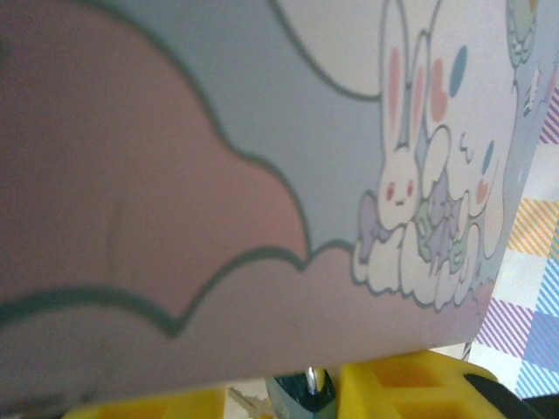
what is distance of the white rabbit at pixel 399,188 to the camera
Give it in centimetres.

Approx. 6.6 cm

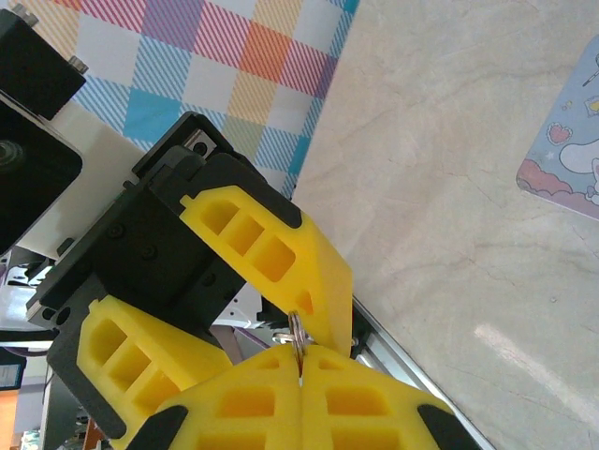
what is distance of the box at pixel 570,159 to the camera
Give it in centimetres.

Approx. 28.0 cm

